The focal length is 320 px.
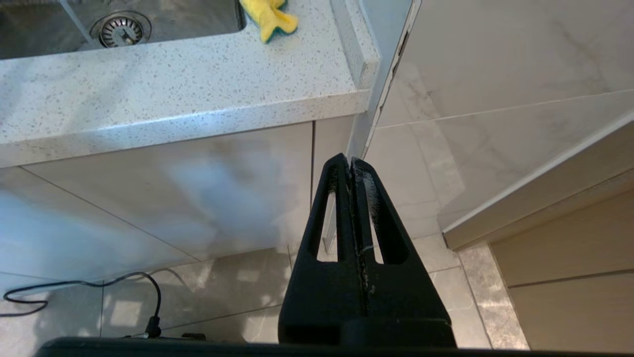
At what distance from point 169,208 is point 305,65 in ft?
1.234

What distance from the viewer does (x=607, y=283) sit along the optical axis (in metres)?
0.669

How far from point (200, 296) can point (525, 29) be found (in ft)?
3.460

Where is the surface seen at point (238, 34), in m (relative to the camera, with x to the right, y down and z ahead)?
(-0.083, -0.153, 0.329)

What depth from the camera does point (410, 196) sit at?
612 mm

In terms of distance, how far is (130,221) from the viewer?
1.895 ft

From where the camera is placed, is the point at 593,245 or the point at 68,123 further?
the point at 593,245

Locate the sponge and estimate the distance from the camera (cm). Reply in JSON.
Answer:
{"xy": [269, 17], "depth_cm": 31.5}

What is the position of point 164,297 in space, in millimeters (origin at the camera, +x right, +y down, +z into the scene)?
(-493, 372, 1016)

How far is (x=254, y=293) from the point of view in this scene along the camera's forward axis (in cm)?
100.9

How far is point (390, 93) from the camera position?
291mm

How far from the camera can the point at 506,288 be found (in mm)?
957

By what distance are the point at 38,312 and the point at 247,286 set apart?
699mm

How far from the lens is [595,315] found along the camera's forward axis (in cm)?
71.2

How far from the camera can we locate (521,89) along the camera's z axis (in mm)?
329

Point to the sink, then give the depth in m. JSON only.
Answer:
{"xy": [148, 20], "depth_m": 0.659}

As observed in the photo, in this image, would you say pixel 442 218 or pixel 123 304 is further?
pixel 123 304

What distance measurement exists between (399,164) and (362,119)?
0.129 m

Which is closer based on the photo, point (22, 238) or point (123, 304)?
point (22, 238)
